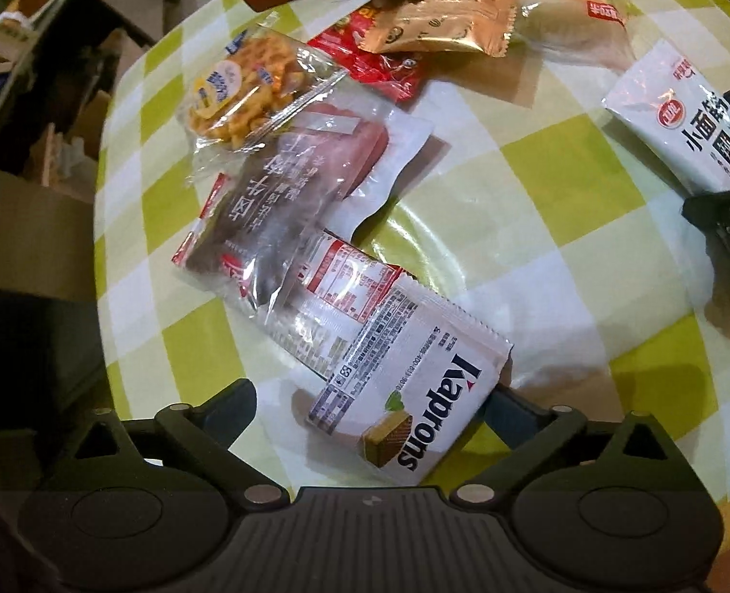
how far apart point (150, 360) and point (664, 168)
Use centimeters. 30.2 cm.
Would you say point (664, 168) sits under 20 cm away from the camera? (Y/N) Y.
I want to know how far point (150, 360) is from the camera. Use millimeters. 194 mm.
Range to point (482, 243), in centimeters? 14.2 cm.
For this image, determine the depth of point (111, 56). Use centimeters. 41.8 cm.
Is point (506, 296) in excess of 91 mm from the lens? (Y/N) Y.
